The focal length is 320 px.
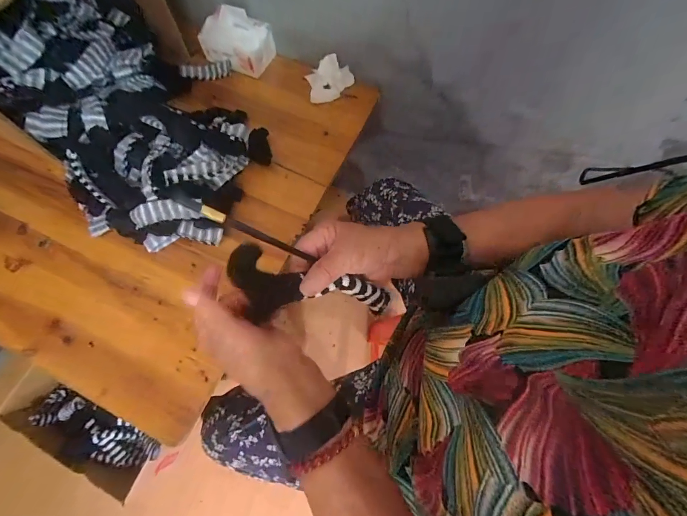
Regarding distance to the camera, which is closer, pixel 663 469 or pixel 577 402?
pixel 663 469

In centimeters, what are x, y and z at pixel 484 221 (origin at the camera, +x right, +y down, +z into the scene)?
(15.4, -4.0, 35.4)

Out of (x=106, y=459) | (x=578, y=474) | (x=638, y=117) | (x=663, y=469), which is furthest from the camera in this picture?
(x=106, y=459)

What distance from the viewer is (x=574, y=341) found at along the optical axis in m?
0.215

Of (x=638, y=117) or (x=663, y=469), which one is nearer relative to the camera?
(x=663, y=469)

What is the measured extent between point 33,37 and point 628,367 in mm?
847

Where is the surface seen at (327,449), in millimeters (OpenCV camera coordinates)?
(-13, 155, 262)

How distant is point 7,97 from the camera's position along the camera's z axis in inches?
19.93

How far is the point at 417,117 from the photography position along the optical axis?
722mm

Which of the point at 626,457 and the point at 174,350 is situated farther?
the point at 174,350

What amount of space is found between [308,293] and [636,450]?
0.778 feet

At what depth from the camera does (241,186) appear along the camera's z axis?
1.956 feet

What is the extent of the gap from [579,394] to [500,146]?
64.3 centimetres

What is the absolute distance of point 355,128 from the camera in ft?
2.184

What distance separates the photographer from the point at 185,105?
2.169ft

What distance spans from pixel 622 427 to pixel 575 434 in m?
0.024

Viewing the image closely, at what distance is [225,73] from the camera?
2.321 ft

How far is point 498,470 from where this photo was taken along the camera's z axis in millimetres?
205

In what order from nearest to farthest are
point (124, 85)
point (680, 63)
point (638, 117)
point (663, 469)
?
point (663, 469), point (680, 63), point (638, 117), point (124, 85)

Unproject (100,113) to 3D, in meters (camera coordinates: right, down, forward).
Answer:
(-0.426, -0.254, 0.569)

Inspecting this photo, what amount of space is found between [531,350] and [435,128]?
0.621m

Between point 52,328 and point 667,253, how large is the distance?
2.484 feet

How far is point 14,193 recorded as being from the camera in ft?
1.964
